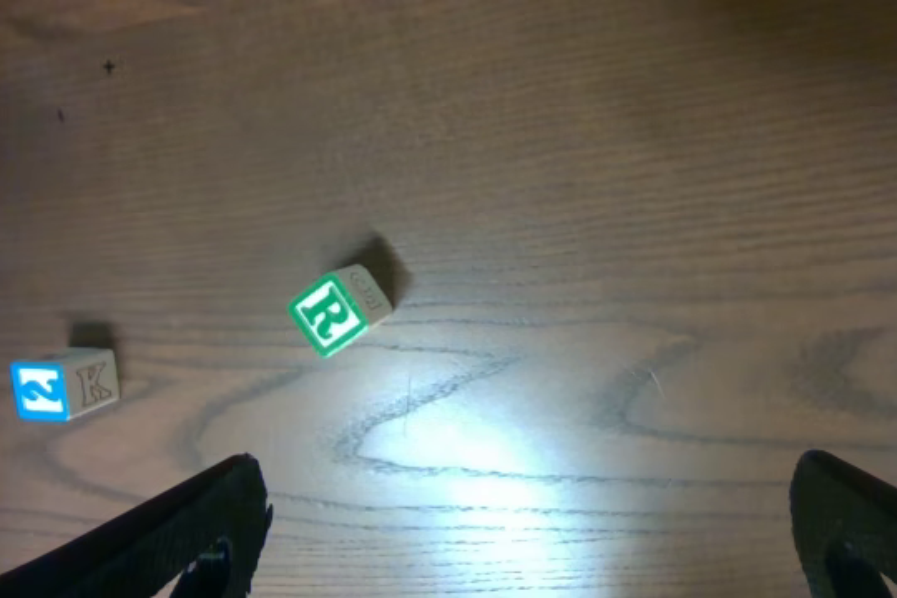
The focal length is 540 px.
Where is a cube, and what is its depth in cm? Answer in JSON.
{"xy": [65, 384], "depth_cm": 26.4}
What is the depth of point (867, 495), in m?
0.075
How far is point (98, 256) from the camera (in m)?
0.283
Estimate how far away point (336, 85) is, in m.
0.250
